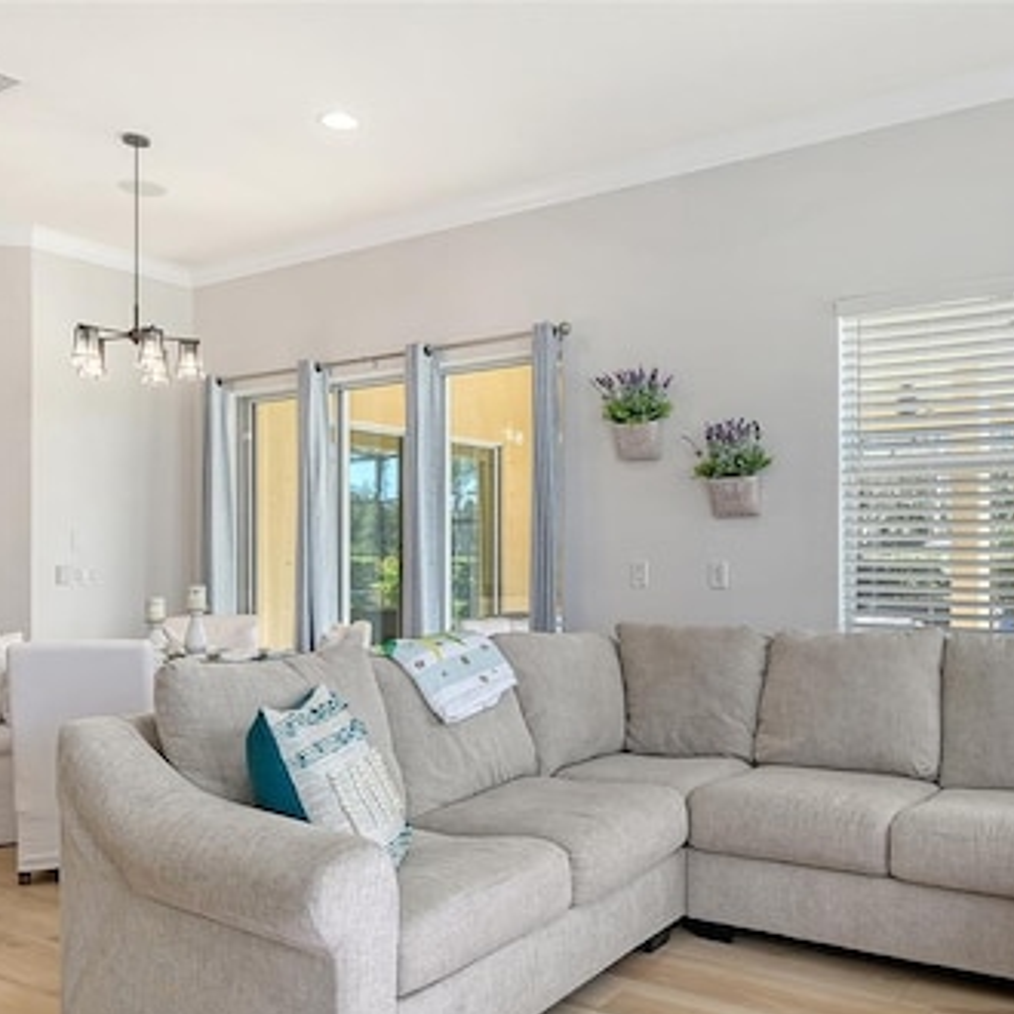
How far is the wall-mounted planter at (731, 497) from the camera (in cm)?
418.8
